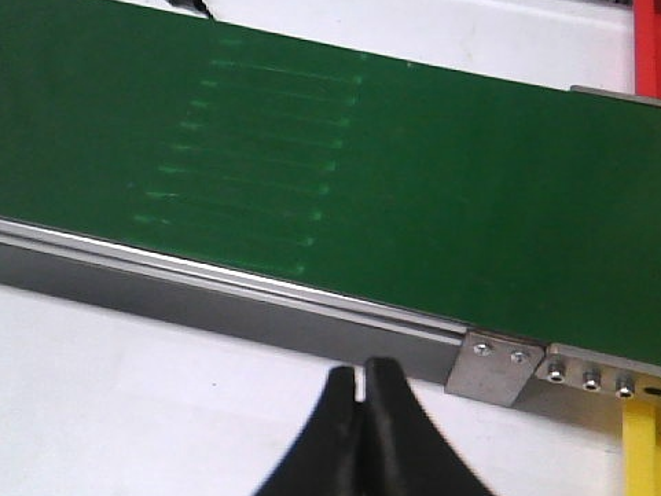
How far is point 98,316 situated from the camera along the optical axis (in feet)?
1.176

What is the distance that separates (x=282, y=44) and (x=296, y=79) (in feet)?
0.086

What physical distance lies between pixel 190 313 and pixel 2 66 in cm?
16.0

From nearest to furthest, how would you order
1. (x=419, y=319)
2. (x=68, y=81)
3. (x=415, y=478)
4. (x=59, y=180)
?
(x=415, y=478) < (x=419, y=319) < (x=59, y=180) < (x=68, y=81)

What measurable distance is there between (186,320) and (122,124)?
0.336 ft

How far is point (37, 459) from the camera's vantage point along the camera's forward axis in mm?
321

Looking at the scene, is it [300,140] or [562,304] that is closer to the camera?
[562,304]

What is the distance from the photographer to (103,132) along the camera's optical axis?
332mm

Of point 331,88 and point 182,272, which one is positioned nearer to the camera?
point 182,272

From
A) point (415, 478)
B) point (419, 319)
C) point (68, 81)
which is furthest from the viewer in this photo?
point (68, 81)

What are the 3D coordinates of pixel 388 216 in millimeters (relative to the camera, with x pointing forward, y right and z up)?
(309, 27, 15)

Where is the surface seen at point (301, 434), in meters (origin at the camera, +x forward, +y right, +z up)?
(0.090, -0.004, -0.024)

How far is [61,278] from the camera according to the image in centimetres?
34.0

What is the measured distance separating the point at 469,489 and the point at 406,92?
294mm

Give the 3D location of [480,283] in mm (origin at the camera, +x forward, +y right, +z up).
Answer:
(291, 65, -16)

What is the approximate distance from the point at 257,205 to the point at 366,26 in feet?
0.738

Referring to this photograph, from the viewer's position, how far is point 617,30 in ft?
1.571

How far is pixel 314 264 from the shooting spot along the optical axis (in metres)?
0.296

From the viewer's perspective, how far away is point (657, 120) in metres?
0.341

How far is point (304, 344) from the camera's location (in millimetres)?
339

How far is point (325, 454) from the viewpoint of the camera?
84 mm

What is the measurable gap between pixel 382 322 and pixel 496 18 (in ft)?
0.958
